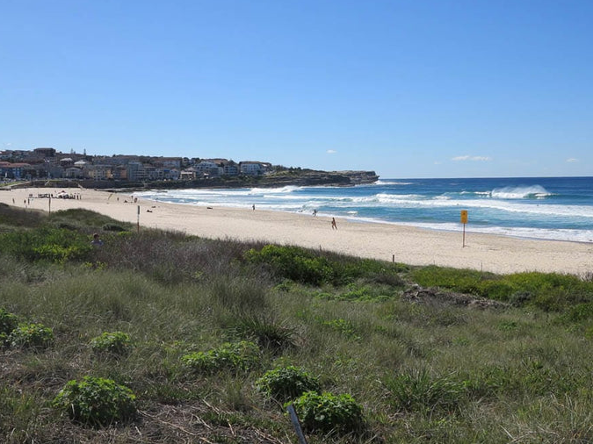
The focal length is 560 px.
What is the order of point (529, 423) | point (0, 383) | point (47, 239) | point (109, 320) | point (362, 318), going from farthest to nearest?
point (47, 239), point (362, 318), point (109, 320), point (0, 383), point (529, 423)

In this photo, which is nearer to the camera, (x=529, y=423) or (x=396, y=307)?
(x=529, y=423)

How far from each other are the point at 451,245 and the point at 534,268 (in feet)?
32.3

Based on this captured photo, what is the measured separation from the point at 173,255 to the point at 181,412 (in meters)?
9.02

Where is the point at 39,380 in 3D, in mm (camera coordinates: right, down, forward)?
(-2149, 1331, 4915)

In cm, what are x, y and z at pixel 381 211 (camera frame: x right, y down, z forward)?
(1049, -123, 6790)

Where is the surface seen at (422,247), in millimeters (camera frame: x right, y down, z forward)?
(7733, 1543, 33936)

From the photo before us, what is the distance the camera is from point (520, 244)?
34.7 m

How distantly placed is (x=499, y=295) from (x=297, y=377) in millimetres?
11436

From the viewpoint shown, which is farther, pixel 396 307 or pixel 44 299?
pixel 396 307

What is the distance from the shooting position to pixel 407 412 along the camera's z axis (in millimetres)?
4757

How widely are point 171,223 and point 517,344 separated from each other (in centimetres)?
4307

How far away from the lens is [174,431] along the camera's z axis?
4.24 meters

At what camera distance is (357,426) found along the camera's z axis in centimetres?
434

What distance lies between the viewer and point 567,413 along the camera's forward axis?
11.6 ft

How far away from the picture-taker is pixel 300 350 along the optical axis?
652cm

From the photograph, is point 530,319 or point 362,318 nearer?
point 362,318

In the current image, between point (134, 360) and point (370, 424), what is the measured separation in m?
2.38

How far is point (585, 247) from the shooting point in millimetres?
33727

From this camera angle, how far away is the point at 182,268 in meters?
11.8

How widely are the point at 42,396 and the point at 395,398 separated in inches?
115

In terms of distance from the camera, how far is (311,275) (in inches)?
634

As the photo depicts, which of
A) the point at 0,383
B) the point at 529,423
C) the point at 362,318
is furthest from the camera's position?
the point at 362,318
